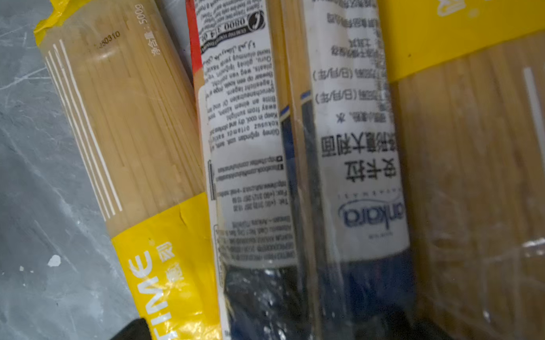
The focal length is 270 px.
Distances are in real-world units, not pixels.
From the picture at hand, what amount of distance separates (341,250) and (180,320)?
10.7 cm

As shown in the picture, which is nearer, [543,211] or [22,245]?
[543,211]

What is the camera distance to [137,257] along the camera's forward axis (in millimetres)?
154

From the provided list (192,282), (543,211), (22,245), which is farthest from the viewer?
(22,245)

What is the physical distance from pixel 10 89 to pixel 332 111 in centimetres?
26.7

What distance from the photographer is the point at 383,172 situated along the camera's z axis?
0.314 ft

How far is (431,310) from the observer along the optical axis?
0.10 m

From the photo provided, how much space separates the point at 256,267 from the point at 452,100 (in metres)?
0.09

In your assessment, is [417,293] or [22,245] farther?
[22,245]

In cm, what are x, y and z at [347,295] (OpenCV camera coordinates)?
(2.6, 4.1, 9.0)

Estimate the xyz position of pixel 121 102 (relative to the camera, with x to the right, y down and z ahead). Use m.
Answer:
(-0.089, -0.037, 0.161)

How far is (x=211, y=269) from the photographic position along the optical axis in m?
0.15

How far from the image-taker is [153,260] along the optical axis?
0.15 metres

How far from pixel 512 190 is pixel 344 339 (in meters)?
0.07

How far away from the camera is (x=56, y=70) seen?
174 millimetres

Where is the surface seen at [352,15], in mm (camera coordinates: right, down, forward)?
(30, -55, 102)

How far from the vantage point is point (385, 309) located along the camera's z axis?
0.09 meters

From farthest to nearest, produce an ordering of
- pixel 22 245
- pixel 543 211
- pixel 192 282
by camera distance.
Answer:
1. pixel 22 245
2. pixel 192 282
3. pixel 543 211

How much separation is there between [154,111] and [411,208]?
0.14 m

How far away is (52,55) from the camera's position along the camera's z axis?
0.17 metres

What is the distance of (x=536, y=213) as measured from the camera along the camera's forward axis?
8.4 centimetres

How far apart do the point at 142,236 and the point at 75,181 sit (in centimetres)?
9.3

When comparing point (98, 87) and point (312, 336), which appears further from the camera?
point (98, 87)
